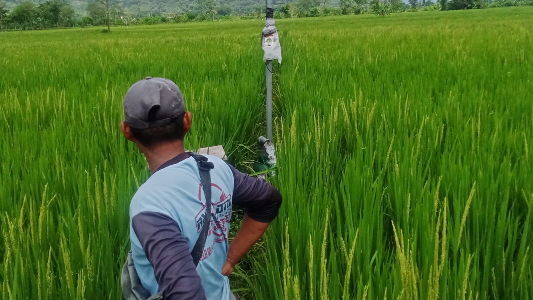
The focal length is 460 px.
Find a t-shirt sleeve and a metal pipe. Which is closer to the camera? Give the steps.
T-shirt sleeve: pixel (256, 196), depth ≈ 183.3 cm
Metal pipe: pixel (269, 97), depth ≈ 389.7 cm
Comparison: 183.3 < 389.7
Answer: t-shirt sleeve
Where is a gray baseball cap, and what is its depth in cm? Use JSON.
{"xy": [153, 103], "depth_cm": 150.6}
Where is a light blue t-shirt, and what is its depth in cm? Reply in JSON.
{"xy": [187, 214], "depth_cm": 147.6}
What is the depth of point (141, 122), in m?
1.526
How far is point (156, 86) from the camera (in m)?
1.536
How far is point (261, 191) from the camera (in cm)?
183.6
